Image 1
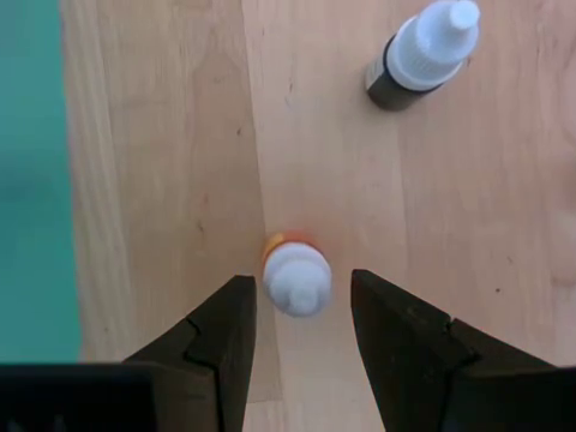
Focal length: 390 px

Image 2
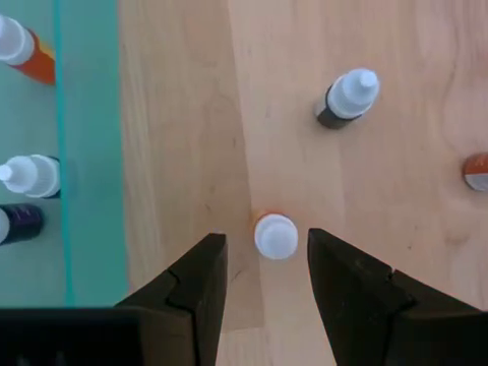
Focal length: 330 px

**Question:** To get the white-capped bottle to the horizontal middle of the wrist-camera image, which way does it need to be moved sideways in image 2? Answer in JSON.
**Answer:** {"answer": "right"}

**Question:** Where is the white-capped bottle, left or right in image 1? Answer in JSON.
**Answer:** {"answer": "right"}

